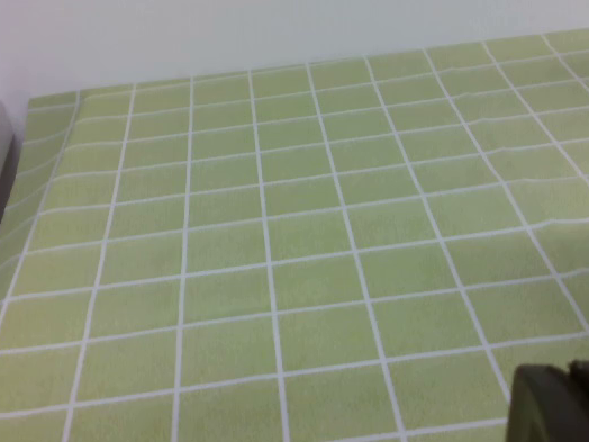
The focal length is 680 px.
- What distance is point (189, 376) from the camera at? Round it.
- Point (189, 376) has a depth from the camera of 34 cm.
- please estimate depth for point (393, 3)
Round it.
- Relative to the camera, point (393, 3) sits at a depth of 61 cm.
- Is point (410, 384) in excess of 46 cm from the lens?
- nope
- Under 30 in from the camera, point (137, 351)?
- yep
